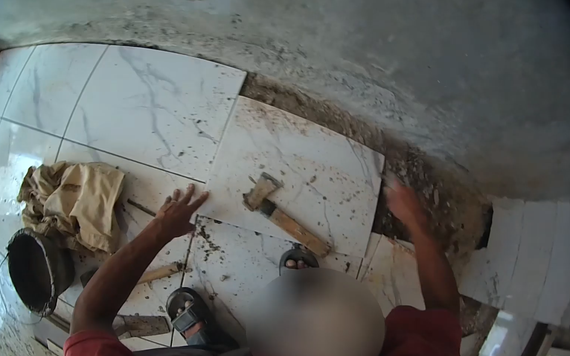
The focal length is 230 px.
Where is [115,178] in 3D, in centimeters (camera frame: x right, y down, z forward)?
(-41.0, -0.7, 44.6)

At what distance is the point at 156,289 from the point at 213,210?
0.279 metres

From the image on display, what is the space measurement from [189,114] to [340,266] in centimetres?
61.3

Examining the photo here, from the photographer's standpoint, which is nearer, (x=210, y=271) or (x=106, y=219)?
(x=106, y=219)

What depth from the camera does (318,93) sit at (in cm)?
64.3

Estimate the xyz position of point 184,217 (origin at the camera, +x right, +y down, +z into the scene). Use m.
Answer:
(-0.216, 0.082, 0.454)

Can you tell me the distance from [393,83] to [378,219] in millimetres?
443

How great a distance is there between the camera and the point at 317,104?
681mm

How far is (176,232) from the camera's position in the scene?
422 millimetres

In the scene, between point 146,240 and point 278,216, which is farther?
point 278,216

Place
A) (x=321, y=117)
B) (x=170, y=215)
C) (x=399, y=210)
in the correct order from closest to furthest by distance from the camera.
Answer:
(x=170, y=215)
(x=399, y=210)
(x=321, y=117)

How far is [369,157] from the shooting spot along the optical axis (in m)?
0.701

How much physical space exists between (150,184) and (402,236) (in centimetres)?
84.0

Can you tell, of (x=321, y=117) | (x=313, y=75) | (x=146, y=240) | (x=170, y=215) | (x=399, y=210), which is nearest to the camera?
(x=146, y=240)

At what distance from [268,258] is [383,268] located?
400mm

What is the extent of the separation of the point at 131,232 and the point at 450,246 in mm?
1300

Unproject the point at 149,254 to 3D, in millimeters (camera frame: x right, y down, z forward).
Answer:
(-242, 135, 340)

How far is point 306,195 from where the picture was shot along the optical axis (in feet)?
2.030

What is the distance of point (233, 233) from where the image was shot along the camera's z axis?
56.3 centimetres

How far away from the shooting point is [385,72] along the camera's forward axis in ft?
1.370

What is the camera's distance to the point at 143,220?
50.9cm

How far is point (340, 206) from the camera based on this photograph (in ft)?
2.117

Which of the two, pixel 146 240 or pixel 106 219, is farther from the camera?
pixel 106 219
